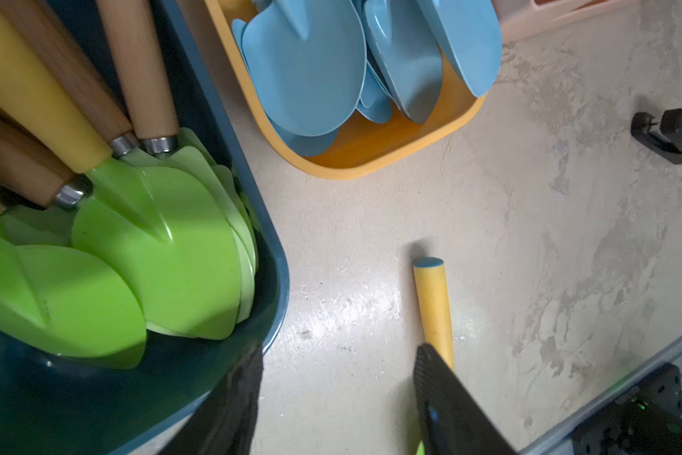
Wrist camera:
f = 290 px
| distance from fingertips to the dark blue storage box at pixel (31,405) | 18.2 centimetres |
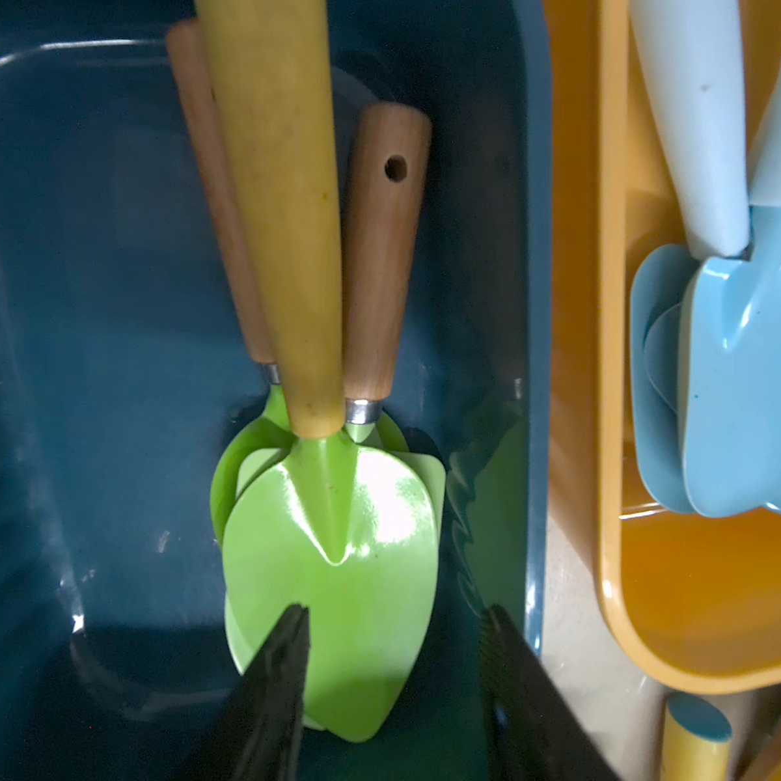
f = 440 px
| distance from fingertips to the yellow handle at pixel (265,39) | 11.1 centimetres |
